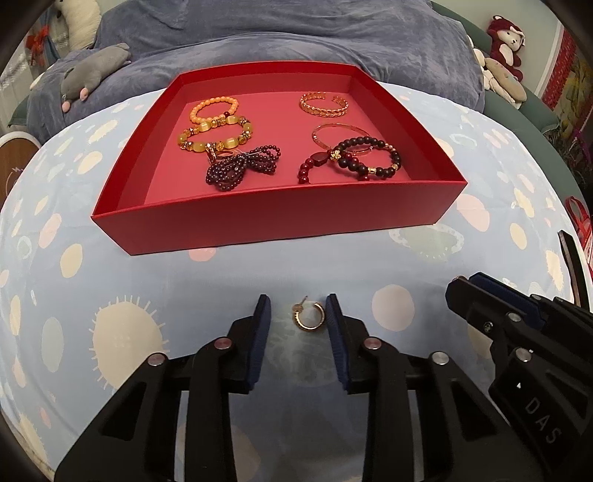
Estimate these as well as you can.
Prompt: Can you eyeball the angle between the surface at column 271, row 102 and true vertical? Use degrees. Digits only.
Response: 89

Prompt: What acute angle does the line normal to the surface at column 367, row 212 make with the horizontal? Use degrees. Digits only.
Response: 0

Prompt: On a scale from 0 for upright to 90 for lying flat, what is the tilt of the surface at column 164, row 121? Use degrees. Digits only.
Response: 1

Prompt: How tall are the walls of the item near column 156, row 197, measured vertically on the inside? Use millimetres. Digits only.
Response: 48

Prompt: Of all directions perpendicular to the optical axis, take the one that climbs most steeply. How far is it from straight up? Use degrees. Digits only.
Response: 60

